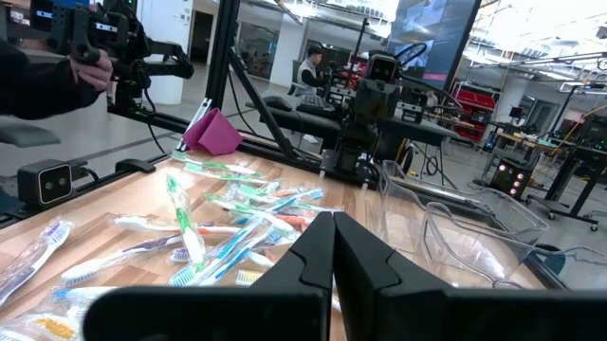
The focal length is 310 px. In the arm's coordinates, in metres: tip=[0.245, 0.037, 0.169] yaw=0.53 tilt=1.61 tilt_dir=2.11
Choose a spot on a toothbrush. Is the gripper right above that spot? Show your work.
Toothbrush: pixel (81, 273)
Going straight down, the gripper lands: below the image
Gap right in the image ≈ -0.183 m
Gap up in the image ≈ 0.148 m
Image right, in the arm's axes = (cos(yaw), sin(yaw)) = (cos(0.53), sin(0.53)) = (0.863, 0.506)
Image up, in the arm's axes = (-sin(yaw), cos(yaw)) = (-0.506, 0.863)
Move = gap right × image right + gap up × image up = -0.183 × (0.863, 0.506) + 0.148 × (-0.506, 0.863) = (-0.233, 0.035) m
Goal = tip + move = (0.245, 0.037) + (-0.233, 0.035) = (0.012, 0.072) m
Distance to move = √((-0.233)² + 0.035²) = 0.236 m
Lined up (within 0.02 m)? 0.236 ≥ 0.02, so no
